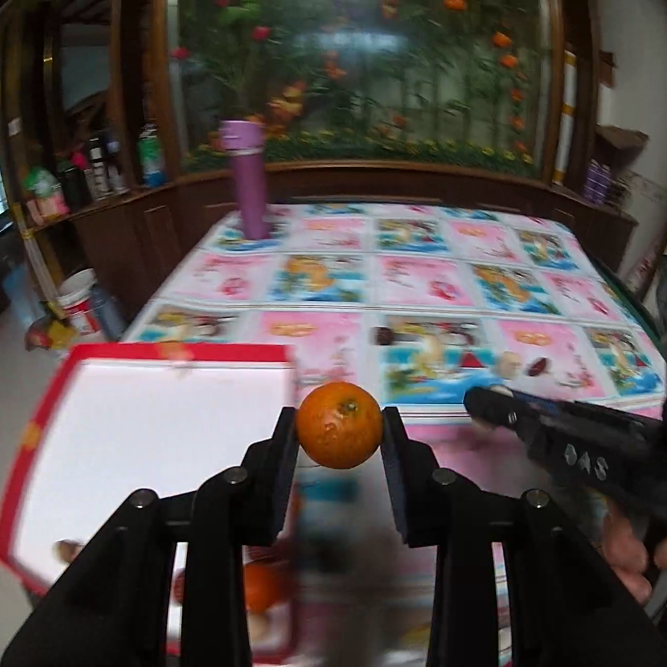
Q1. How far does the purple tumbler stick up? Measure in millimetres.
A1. About 204 mm

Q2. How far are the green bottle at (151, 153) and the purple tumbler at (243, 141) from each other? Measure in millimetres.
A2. About 1060 mm

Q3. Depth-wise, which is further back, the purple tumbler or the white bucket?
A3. The white bucket

